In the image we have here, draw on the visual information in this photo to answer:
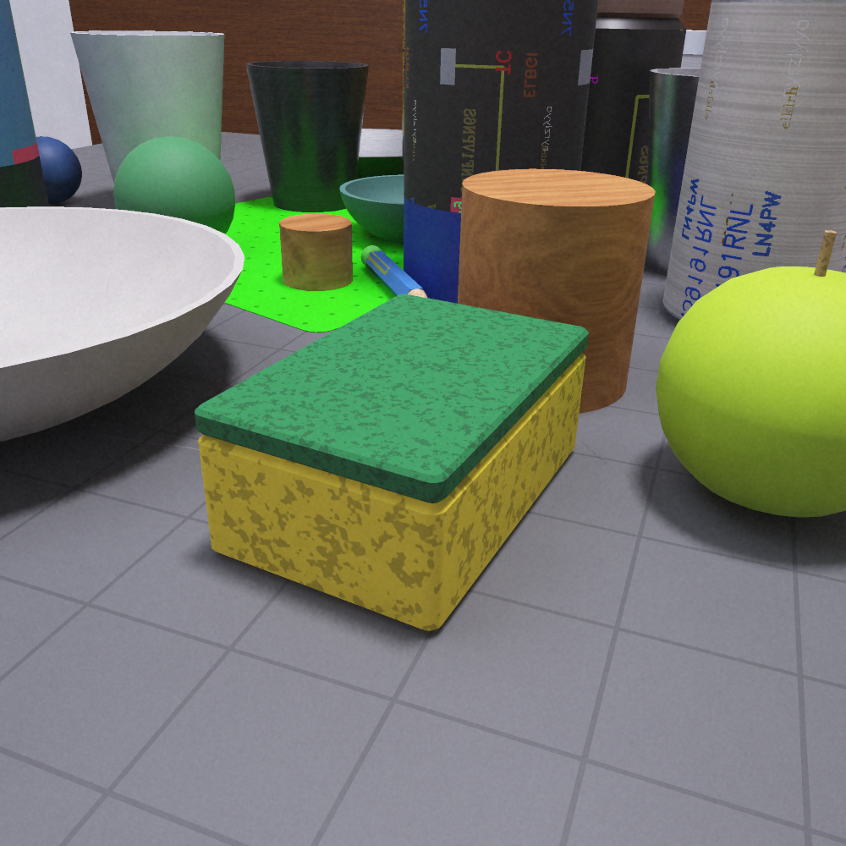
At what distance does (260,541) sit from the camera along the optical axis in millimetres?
173

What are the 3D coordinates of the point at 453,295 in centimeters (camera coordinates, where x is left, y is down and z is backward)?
(-1.3, -5.4, -33.8)

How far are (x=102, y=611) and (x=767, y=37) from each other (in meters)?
0.264

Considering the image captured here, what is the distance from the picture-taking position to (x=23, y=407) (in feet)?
0.639

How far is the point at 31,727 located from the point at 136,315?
18.5 centimetres

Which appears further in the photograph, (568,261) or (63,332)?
(63,332)

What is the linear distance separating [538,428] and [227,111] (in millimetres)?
3628

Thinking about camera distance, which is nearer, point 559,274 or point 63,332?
point 559,274

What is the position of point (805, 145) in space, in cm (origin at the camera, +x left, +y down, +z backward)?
(-13.0, -9.4, -27.1)

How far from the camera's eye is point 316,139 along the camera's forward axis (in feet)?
1.539

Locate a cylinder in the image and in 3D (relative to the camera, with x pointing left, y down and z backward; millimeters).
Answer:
(561, 259), at (-40, -47, -229)

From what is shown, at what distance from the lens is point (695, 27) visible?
10.532 feet

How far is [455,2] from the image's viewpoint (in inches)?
11.39

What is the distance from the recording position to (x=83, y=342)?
0.945 ft

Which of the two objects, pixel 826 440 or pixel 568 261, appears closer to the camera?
pixel 826 440

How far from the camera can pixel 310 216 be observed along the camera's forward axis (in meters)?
0.368

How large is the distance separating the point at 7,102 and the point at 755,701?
1.366 ft

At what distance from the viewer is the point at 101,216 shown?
316mm
